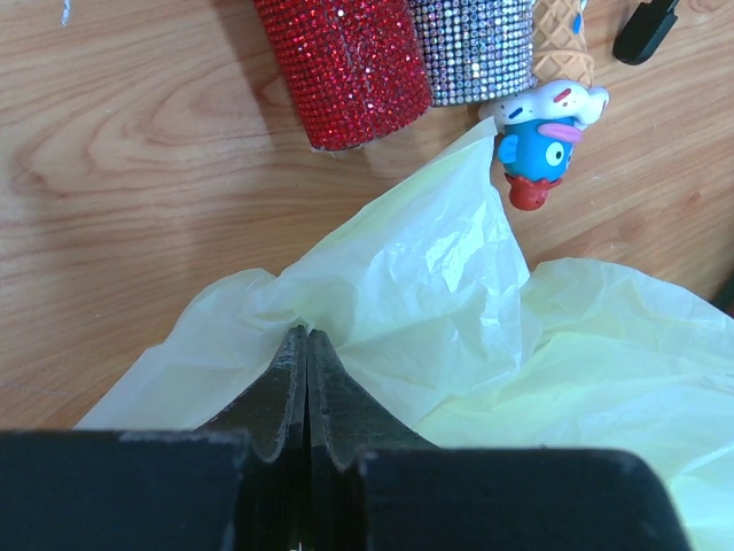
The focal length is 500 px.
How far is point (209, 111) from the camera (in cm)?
15.1
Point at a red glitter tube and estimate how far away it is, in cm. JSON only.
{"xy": [344, 43], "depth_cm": 12.7}
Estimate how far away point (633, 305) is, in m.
0.194
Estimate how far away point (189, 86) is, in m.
0.147
